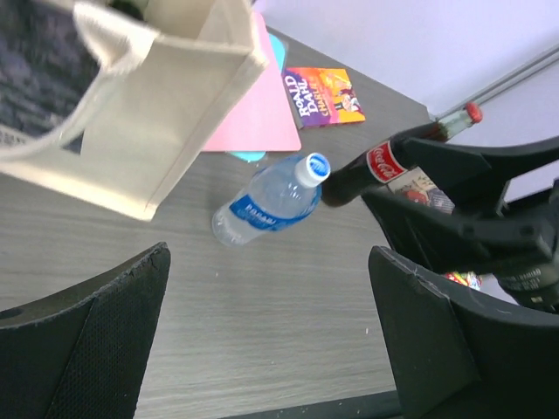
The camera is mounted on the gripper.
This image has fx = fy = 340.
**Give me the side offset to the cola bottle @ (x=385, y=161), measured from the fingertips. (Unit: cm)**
16 to the right

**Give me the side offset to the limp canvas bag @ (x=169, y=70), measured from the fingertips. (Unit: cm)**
6 to the left

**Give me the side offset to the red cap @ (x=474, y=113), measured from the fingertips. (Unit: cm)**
25 to the right

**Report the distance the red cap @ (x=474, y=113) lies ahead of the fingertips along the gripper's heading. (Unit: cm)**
28

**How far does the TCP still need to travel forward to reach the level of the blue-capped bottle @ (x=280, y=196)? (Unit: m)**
0.17

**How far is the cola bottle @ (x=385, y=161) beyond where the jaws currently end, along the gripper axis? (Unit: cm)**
30

